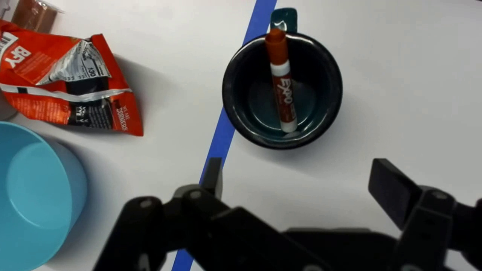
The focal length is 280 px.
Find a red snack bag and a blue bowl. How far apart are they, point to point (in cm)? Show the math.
Red snack bag: at (34, 67), depth ≈ 29.8 cm
Blue bowl: at (73, 180), depth ≈ 32.7 cm
Gap in the image plane ≈ 12.9 cm
Depth gap = 32.7 - 29.8 = 2.9 cm
Distance = √(gap in the image plane² + depth gap²) = √(12.9² + 2.9²) = 13.2 cm
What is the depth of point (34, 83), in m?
0.29
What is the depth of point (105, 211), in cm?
37.9
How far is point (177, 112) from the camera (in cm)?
35.3
